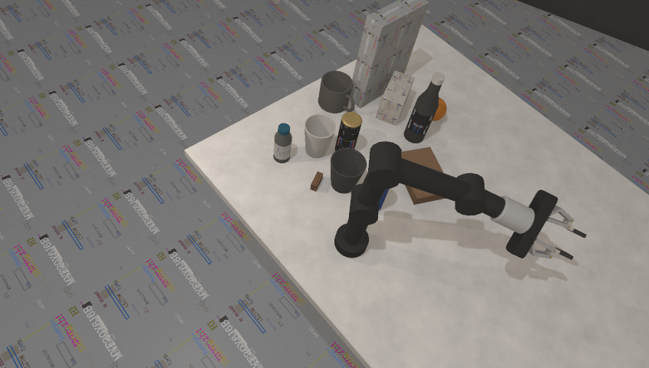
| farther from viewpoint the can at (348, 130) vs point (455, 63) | point (455, 63) |
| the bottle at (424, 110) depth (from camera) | 1.27m |
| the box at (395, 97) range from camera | 1.35m |
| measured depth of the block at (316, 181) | 1.23m |
